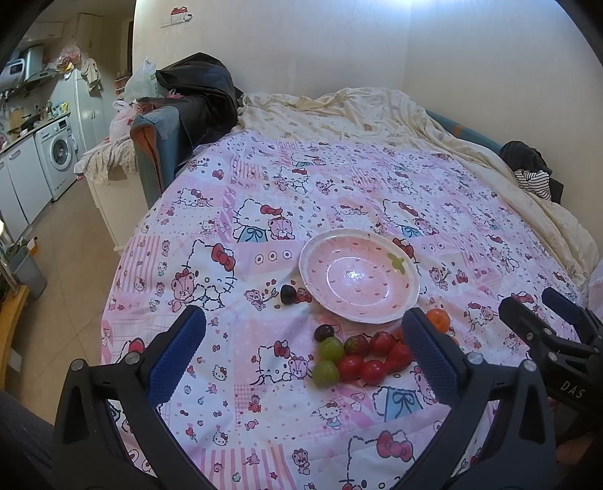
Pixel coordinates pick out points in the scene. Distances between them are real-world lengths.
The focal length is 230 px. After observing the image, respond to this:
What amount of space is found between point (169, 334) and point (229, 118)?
1.194 metres

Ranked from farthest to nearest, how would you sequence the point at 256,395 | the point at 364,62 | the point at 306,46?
the point at 364,62
the point at 306,46
the point at 256,395

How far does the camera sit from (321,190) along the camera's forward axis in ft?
1.866

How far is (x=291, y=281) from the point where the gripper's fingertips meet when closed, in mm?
212

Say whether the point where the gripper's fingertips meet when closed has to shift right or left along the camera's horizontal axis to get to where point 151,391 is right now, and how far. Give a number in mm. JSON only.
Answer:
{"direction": "left", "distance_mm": 49}

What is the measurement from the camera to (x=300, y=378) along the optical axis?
0.229 meters

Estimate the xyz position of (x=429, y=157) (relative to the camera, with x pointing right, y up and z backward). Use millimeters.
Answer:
(576, 387, -901)

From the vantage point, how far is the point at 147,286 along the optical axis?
11.26 inches

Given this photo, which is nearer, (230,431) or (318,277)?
(230,431)

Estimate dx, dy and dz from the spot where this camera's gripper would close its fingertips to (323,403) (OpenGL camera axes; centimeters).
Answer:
(2.2, -13.6, -7.1)

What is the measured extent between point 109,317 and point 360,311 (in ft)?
1.200

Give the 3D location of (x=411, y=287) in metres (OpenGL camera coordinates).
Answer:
(0.174, -0.073, -0.340)

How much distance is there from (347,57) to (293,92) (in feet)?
1.635

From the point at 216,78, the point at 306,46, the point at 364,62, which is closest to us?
the point at 216,78

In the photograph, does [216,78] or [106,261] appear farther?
[216,78]

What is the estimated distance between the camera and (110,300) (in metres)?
0.249

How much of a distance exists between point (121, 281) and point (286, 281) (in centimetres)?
26.0

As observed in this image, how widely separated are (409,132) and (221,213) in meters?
1.238

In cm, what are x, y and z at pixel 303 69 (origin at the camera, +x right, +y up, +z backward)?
(0.3, 120.4, -129.8)

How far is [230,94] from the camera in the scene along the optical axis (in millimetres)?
1001

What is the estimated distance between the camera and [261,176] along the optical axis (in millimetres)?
542

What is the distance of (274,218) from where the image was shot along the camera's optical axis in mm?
429

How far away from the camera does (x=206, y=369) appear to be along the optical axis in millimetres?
215

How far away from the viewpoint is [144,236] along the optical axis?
324 mm

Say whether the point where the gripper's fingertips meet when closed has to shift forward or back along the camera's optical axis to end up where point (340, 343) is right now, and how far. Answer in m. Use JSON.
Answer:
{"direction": "forward", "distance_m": 0.123}

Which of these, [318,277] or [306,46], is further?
[306,46]

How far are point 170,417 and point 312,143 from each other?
0.934m
